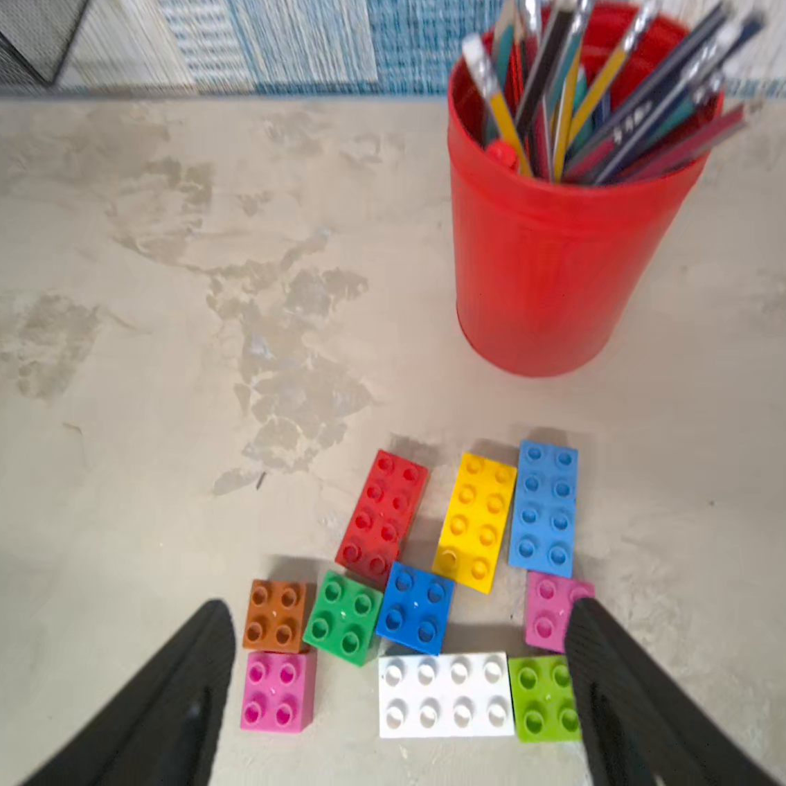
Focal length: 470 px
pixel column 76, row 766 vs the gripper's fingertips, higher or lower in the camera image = lower
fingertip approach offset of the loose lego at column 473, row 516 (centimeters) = 13.7
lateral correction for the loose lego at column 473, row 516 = right
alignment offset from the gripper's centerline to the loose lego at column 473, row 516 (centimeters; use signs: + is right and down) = [4.0, 9.9]
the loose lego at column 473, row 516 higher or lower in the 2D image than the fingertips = higher
